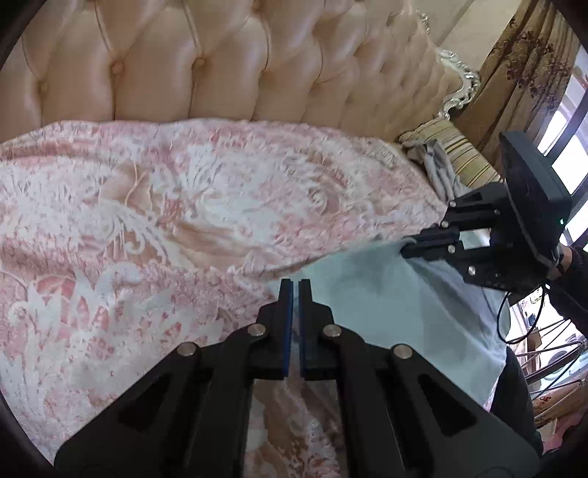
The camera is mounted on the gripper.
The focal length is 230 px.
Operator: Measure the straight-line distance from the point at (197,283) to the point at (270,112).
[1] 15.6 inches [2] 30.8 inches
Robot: [1] 15.6 inches
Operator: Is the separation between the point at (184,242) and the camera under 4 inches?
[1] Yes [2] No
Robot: [2] No
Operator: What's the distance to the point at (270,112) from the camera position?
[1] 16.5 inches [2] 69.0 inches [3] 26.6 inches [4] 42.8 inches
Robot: [1] 16.5 inches
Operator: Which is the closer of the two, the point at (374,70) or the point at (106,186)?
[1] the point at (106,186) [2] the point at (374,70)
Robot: [1] the point at (106,186)
